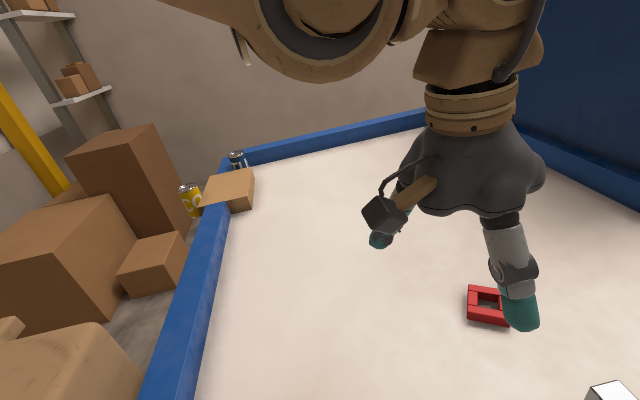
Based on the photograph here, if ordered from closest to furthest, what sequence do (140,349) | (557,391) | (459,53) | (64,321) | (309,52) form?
(309,52)
(459,53)
(557,391)
(140,349)
(64,321)

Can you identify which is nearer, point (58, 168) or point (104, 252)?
point (104, 252)

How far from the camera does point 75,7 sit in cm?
240.8

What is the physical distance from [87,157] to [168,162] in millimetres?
575

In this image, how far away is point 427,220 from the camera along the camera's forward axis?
723 mm

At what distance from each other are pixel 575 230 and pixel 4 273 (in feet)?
7.69

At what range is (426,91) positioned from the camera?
219mm

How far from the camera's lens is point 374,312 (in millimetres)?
535

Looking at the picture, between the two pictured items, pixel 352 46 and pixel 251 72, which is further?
pixel 251 72

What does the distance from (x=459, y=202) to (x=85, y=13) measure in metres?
3.31

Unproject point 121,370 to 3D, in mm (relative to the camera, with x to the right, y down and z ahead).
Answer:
(-297, 255, 458)

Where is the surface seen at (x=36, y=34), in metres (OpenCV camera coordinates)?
(-2.274, -1.328, 2.455)

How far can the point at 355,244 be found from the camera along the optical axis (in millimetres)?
698

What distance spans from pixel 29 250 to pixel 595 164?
92.56 inches

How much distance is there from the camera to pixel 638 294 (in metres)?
0.47

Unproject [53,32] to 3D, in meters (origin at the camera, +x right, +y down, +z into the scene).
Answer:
(-2.146, -1.349, 2.465)

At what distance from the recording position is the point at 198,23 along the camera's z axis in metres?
2.57

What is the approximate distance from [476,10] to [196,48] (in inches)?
118.60

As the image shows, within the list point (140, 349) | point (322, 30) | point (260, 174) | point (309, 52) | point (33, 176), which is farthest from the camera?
point (33, 176)

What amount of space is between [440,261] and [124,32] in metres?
3.07

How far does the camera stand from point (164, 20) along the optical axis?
8.302ft

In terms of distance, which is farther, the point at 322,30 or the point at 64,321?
the point at 64,321

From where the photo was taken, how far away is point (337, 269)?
25.22 inches
